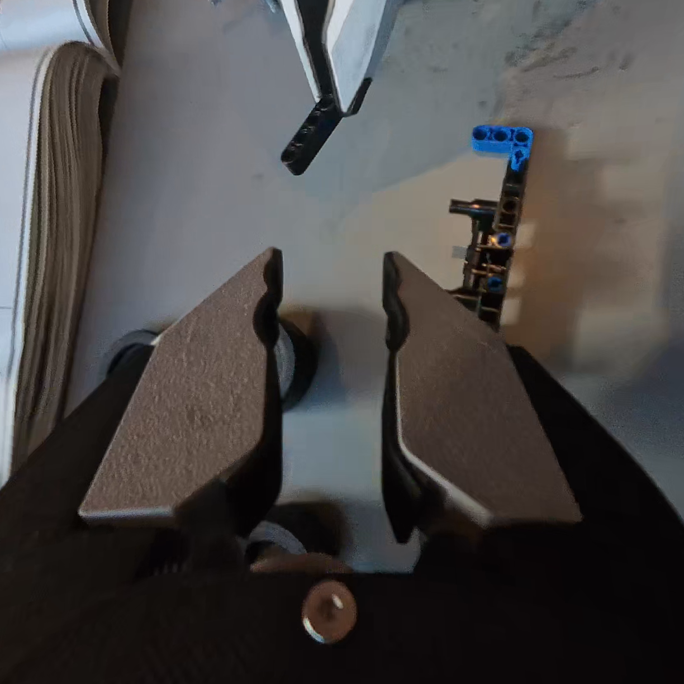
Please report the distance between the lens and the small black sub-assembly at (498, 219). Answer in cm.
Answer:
Judging by eye, the small black sub-assembly at (498, 219) is 15.2 cm from the camera.
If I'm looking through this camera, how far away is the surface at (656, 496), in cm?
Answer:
The range from the camera to the surface at (656, 496) is 6.9 cm.
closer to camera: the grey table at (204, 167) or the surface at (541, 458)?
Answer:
Between the grey table at (204, 167) and the surface at (541, 458), the one more in the foreground is the surface at (541, 458).
